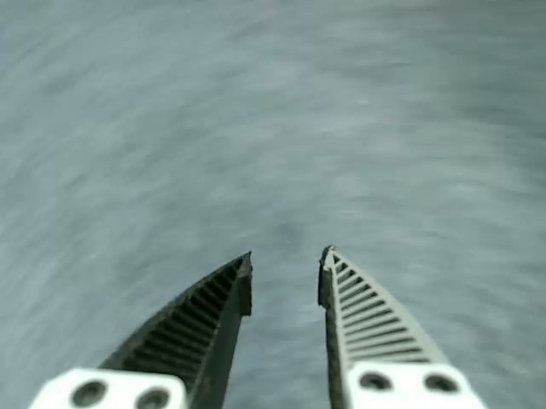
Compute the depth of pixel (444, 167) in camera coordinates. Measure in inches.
6.6 in.

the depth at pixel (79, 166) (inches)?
8.1 in.

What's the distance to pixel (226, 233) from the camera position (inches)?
6.9 in.

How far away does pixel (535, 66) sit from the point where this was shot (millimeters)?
178 mm.

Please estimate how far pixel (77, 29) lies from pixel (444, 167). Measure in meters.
0.240 m.

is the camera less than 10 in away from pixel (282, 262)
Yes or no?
Yes.

